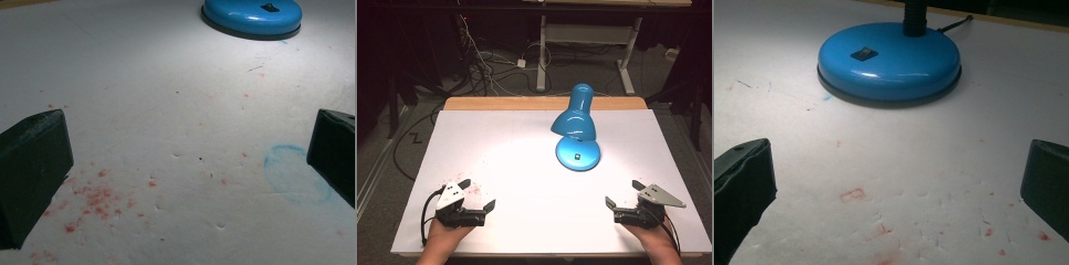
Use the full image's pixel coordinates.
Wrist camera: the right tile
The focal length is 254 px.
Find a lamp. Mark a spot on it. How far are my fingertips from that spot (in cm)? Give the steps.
Where the fingertips would meet: at (896, 153), depth ≈ 11.2 cm
Lamp: at (890, 62), depth ≈ 21.8 cm
Forward = object depth − fingertip depth = 21.8 − 11.2 = 10.6 cm
Right of the fingertips ≈ 0.3 cm
Down from the fingertips ≈ -7.3 cm
Straight-line distance = √(forward² + right² + down²) = √(10.6² + 0.3² + (-7.3)²) = 12.9 cm
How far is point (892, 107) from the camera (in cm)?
21.2
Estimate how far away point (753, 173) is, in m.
0.07
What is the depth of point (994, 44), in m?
0.31
